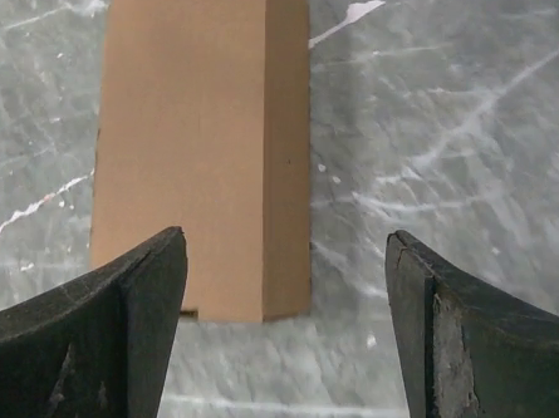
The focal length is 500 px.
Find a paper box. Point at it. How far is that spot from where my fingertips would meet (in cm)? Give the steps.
Where the fingertips would meet: pixel (294, 234), depth: about 14.9 cm
Paper box: pixel (201, 119), depth: about 23.5 cm
Forward = object depth - fingertip depth = 23.5 - 14.9 = 8.6 cm
Right of the fingertips: about -4.6 cm
Down from the fingertips: about -4.5 cm
Total distance = sqrt(forward^2 + right^2 + down^2) = sqrt(8.6^2 + (-4.6)^2 + (-4.5)^2) = 10.7 cm
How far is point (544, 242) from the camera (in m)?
0.230
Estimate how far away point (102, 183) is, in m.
0.247
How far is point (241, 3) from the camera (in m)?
0.240
